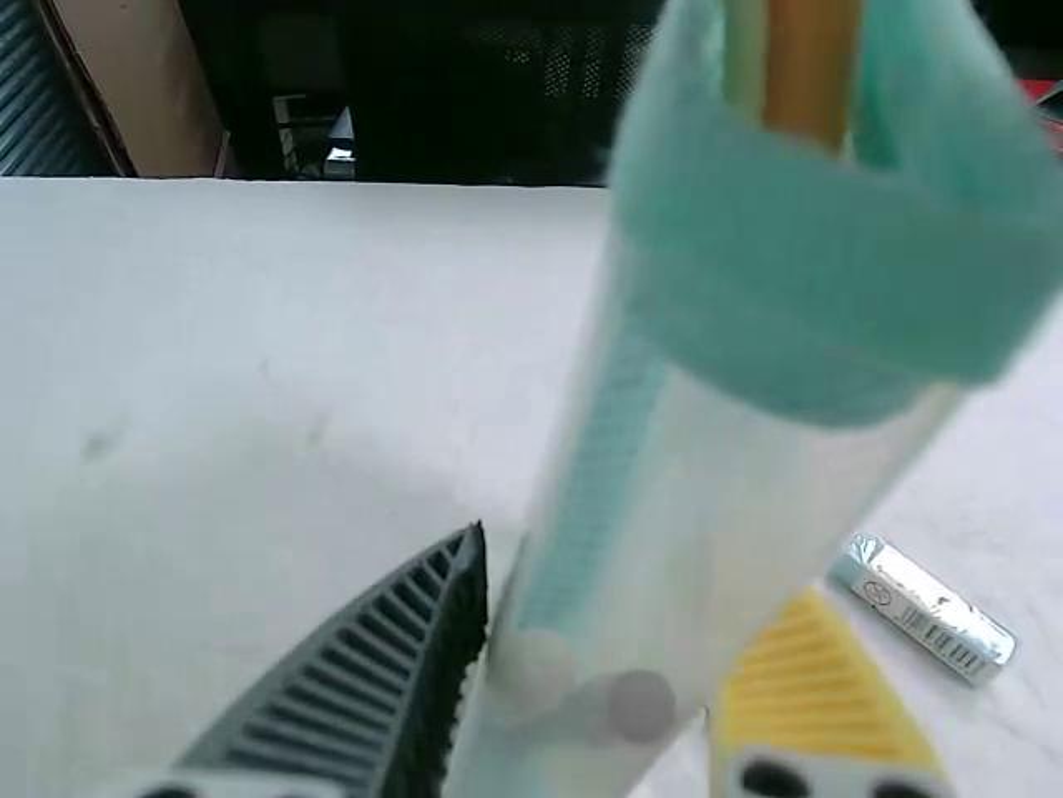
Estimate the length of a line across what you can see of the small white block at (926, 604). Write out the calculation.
Real size ≈ 2.2 cm
Edges: (905, 634), (942, 584)
Size in the image = √((942 − 905)² + (634 − 584)²) = 62 px
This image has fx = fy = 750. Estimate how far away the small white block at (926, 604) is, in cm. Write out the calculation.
Depth = focal length × real size ÷ size in the image = 750 × 2.2 ÷ 62 = 26.6 cm
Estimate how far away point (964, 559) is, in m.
0.288
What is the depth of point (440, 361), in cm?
34.4
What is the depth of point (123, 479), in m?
0.283
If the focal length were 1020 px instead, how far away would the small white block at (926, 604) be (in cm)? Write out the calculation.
Depth = focal length × real size ÷ size in the image = 1020 × 2.2 ÷ 62 = 36.2 cm
